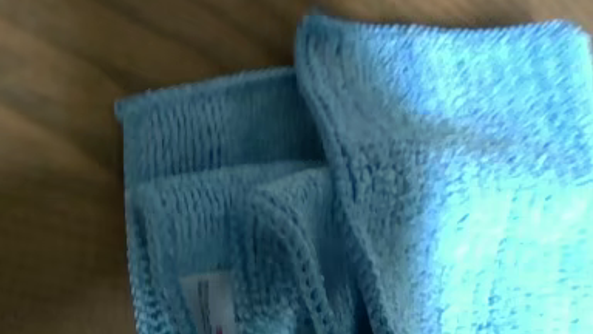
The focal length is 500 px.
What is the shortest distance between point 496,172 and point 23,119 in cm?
12.0

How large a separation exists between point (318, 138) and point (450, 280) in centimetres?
5.1

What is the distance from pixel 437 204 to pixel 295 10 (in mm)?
70

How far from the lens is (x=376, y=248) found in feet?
0.373

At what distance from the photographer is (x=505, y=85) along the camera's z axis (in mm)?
160

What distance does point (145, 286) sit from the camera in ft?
0.359

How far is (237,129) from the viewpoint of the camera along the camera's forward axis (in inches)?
5.04

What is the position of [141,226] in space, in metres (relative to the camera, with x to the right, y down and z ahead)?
(-0.035, 0.013, 0.112)

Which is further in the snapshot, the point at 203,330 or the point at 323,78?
the point at 323,78

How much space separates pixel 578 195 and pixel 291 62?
9.9cm

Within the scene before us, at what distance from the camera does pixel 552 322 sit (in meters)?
0.155

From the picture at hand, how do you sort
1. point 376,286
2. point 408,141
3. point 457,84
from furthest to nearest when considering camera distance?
point 457,84 → point 408,141 → point 376,286

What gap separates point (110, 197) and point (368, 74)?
75 mm

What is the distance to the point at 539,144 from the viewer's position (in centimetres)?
15.5

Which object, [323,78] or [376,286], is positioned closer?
[376,286]

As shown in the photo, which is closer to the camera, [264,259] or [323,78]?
[264,259]

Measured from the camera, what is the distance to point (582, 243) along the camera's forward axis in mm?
161

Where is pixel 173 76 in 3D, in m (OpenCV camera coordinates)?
(-0.031, -0.023, 0.131)

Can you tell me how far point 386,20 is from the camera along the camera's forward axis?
169 millimetres

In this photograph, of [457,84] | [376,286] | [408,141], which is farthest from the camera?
[457,84]

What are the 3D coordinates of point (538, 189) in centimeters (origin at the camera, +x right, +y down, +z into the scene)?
(7.2, 0.7, 14.8)

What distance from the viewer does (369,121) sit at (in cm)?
13.0

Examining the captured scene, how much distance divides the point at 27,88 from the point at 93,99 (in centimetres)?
1.4
